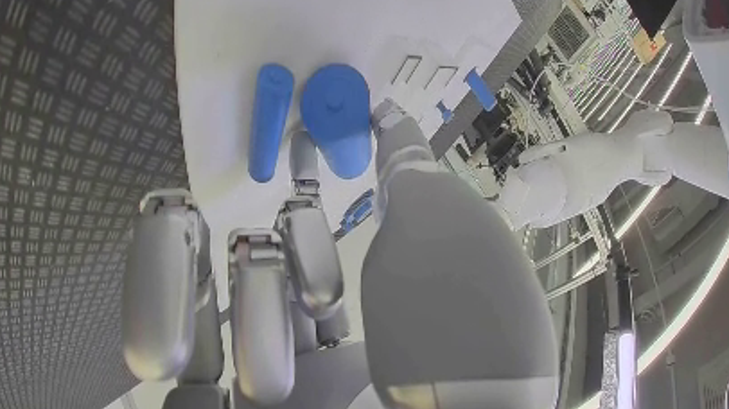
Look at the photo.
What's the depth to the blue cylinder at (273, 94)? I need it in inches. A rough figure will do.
3 in.

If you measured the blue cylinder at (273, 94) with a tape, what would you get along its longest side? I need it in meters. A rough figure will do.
0.05 m.

